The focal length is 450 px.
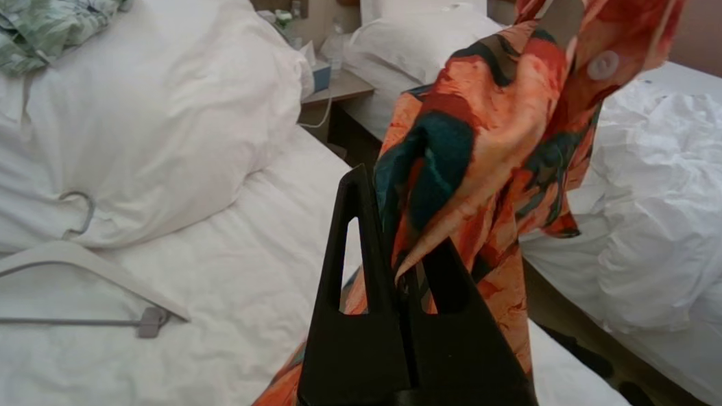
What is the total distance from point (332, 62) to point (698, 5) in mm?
1755

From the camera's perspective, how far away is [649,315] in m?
0.966

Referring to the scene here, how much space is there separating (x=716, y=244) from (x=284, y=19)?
1.600 m

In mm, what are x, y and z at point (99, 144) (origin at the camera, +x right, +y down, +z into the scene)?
(-466, -105, 763)

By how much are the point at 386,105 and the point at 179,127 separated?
106.2 centimetres

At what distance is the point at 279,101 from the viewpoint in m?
1.081

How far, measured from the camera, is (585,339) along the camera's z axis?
1406 mm

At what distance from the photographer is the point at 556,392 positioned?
67.4 centimetres

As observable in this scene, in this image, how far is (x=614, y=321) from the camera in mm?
1057

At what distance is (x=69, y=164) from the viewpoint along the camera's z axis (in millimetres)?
753

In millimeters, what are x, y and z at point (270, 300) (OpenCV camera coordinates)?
(-159, 170, 767)

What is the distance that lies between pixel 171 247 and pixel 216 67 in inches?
15.71

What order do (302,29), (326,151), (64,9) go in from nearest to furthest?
(64,9) → (326,151) → (302,29)

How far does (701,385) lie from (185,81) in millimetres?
1298

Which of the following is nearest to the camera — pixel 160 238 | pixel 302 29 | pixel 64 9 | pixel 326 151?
pixel 64 9

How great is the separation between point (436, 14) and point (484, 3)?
57.6 cm

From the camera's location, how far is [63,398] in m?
0.592

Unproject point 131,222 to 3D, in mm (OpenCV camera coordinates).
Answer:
(-426, 36, 797)

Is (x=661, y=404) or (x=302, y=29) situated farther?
(x=302, y=29)

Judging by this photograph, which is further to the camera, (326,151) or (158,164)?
(326,151)

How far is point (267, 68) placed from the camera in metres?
1.071

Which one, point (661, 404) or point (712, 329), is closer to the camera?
point (712, 329)

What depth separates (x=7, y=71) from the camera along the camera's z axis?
0.681 m
